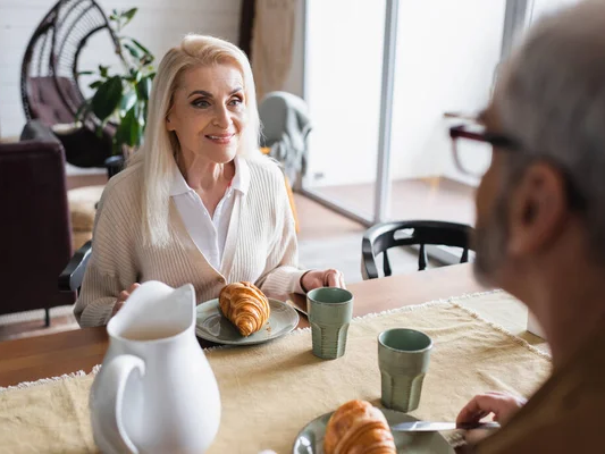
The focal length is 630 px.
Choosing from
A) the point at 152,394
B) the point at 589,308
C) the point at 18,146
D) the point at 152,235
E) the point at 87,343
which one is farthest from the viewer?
the point at 18,146

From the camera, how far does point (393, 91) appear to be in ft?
13.7

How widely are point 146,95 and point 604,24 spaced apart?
306 centimetres

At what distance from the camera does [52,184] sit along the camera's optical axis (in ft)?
8.44

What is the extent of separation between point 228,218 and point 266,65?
436 centimetres

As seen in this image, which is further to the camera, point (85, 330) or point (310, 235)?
point (310, 235)

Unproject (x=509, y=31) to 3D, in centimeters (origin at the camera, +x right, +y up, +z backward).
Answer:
(102, 96, -309)

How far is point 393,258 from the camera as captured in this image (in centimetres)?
388

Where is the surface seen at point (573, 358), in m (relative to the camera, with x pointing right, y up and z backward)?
(0.20, -0.10, -0.47)

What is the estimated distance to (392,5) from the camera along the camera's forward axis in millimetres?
4031

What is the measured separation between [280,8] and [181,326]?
195 inches

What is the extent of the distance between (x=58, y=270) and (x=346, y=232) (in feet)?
7.09

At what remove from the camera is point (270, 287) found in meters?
1.53

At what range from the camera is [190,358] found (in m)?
0.74

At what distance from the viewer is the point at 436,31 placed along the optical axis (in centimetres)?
431

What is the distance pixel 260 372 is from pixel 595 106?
2.43 ft

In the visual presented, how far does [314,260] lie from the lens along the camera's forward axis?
12.5ft

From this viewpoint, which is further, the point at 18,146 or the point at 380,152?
the point at 380,152

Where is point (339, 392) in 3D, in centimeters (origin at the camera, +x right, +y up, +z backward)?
(6, -25, -97)

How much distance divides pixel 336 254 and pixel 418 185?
4.11 ft

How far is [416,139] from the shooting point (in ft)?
15.7

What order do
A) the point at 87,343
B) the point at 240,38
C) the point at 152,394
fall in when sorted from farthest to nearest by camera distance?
the point at 240,38 → the point at 87,343 → the point at 152,394

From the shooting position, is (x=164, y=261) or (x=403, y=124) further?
(x=403, y=124)
